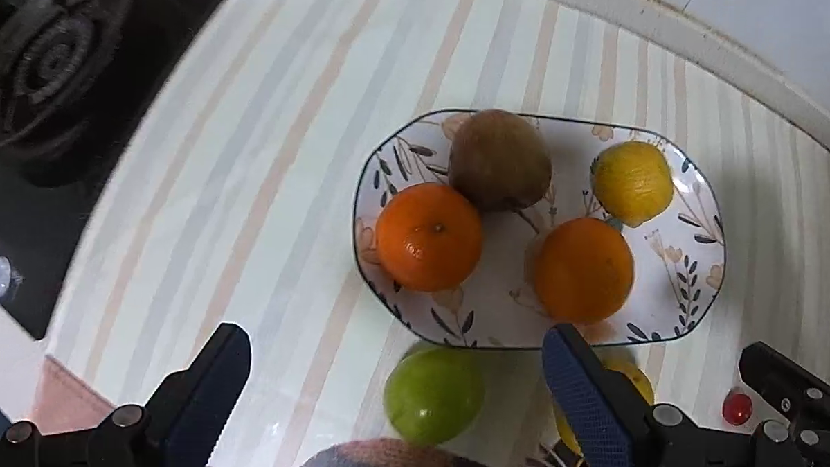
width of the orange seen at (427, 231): 60 millimetres
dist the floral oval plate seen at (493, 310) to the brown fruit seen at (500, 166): 91 millimetres
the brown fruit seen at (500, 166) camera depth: 230 millimetres
